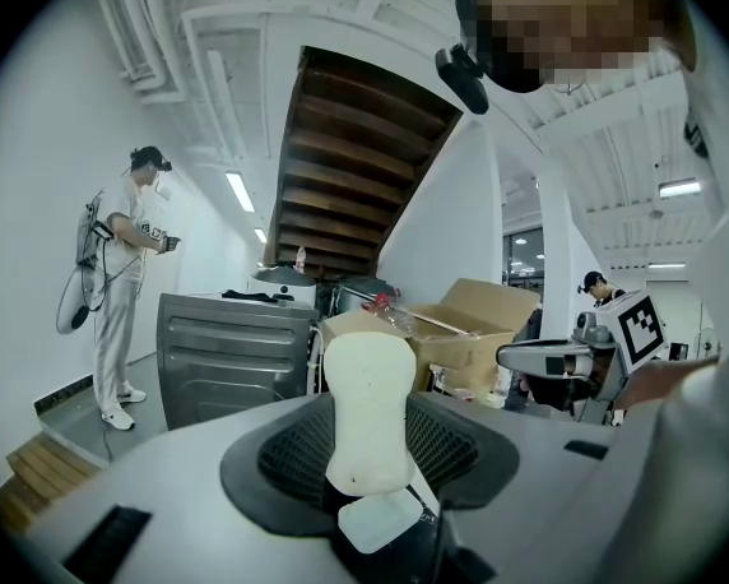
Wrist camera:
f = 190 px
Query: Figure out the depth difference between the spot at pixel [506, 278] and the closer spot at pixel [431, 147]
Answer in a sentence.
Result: The range offset of the spot at pixel [506, 278] beyond the spot at pixel [431, 147] is 3.43 m.
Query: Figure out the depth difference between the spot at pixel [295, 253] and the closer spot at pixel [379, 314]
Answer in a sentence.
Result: The range offset of the spot at pixel [295, 253] beyond the spot at pixel [379, 314] is 1.51 m.
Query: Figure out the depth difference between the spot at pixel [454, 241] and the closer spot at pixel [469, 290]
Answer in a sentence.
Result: The range offset of the spot at pixel [454, 241] beyond the spot at pixel [469, 290] is 0.26 m.
